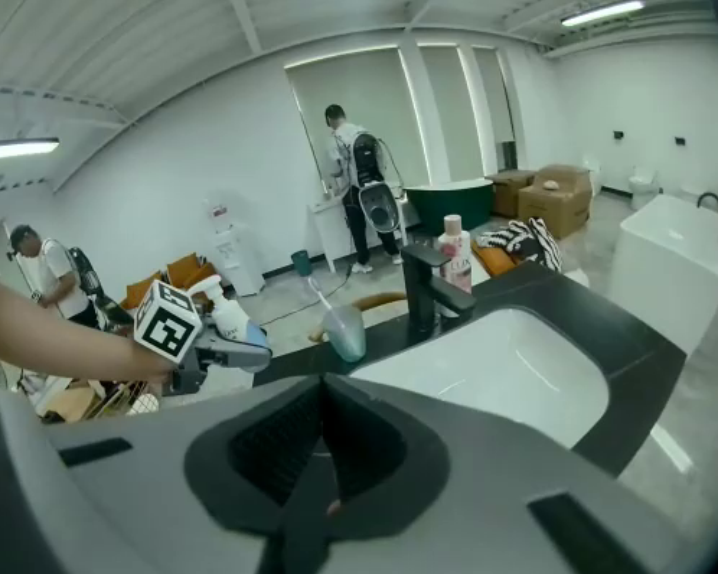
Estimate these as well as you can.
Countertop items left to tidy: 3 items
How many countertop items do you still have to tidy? I still have 3 items to tidy.
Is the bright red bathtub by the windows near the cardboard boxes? Yes, but that bathtub is dark green.
Find the distance between the basin @ (511, 364) and pixel (375, 87). roughly 10.3 feet
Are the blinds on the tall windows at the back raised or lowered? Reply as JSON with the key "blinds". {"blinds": "lowered"}
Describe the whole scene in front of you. You are at a dark countertop with a white sink, a faucet, a cup and some bottles, in a large white-walled room. Two people wearing backpacks are working in the background. Bathtubs, cardboard boxes and other household items stand around the room.
